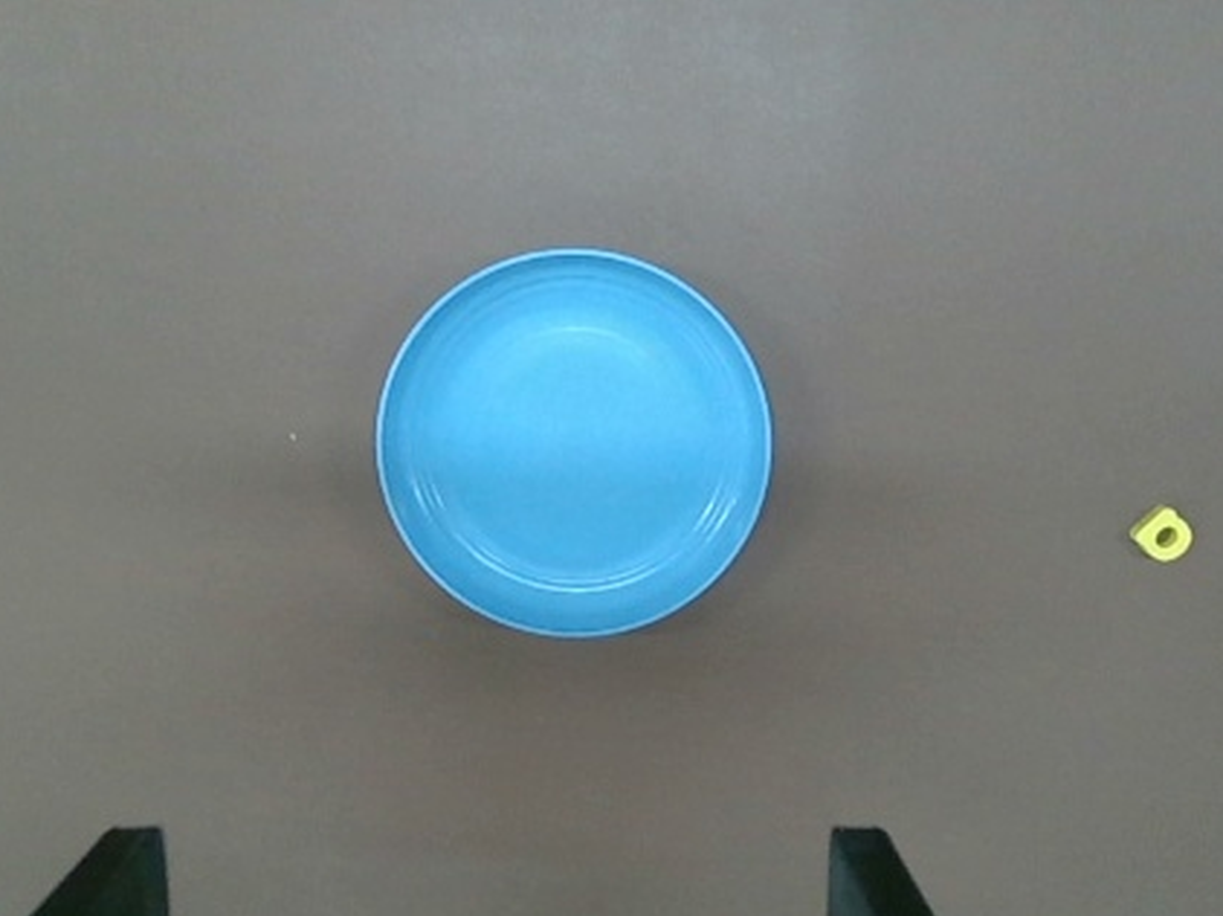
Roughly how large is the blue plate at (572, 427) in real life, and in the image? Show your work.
Real size ≈ 19.6 cm
Edge pixels: (378, 443), (769, 443)
Size in the image = 769 − 378 = 391 px
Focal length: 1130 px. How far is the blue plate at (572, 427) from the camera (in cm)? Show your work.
Distance from the camera = focal length × real size / size in the image = 1130 × 19.6 / 391 = 56.6 cm
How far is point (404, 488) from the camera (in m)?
0.574
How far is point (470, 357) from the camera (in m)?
0.574
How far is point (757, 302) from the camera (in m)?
0.571
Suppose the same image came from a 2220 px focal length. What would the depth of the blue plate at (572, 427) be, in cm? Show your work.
Distance from the camera = focal length × real size / size in the image = 2220 × 19.6 / 391 = 111.3 cm
